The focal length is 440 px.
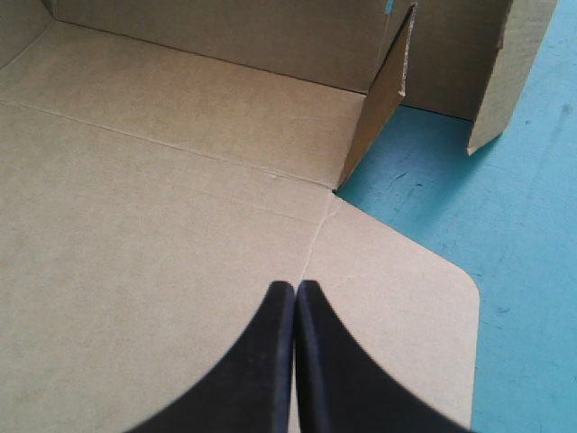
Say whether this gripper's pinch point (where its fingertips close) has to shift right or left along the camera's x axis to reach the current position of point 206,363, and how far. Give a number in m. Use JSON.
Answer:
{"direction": "left", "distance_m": 0.043}

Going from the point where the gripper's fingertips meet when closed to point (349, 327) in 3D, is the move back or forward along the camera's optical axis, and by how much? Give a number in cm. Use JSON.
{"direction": "forward", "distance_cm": 12.3}

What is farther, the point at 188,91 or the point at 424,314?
the point at 188,91

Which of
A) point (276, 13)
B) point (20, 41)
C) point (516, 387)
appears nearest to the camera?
point (516, 387)

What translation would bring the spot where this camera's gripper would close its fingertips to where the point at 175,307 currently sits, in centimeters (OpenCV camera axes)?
(-6.3, 3.0, 12.5)

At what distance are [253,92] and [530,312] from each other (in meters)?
0.238

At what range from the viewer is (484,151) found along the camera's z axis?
321 mm

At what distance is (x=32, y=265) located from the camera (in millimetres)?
258

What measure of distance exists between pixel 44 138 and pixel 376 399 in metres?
0.312

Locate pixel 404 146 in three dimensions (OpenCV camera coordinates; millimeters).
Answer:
(84, -35, 321)

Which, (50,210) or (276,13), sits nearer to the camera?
(50,210)

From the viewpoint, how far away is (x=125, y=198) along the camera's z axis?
0.286 m

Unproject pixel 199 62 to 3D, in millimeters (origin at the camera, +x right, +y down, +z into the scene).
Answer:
(-71, -108, 364)

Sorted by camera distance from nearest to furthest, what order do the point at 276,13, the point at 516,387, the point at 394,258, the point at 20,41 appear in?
1. the point at 516,387
2. the point at 394,258
3. the point at 276,13
4. the point at 20,41

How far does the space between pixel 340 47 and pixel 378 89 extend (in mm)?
47

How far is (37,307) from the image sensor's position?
9.61 inches

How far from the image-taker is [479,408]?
0.226 metres

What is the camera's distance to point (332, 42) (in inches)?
12.70

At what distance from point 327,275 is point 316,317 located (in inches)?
6.60

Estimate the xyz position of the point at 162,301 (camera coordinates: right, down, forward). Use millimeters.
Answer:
(-69, 59, 249)

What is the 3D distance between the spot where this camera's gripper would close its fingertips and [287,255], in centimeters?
14.6

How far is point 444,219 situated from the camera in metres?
0.287

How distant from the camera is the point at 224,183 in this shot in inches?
11.66

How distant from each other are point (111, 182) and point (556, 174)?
30.1cm

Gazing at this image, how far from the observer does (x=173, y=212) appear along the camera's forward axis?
0.925 ft

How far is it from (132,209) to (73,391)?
10.6cm

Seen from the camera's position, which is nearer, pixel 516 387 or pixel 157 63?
pixel 516 387
